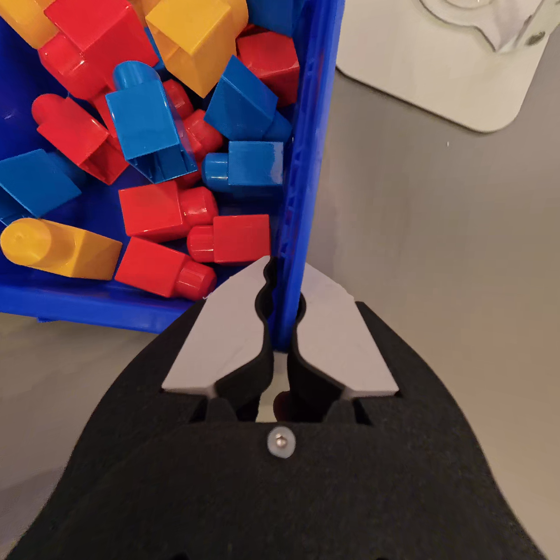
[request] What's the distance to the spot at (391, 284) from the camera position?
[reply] I'd say 19.1cm.
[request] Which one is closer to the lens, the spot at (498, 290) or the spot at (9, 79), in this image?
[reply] The spot at (9, 79) is closer to the camera.
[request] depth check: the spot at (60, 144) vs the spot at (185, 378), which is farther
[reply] The spot at (60, 144) is more distant.
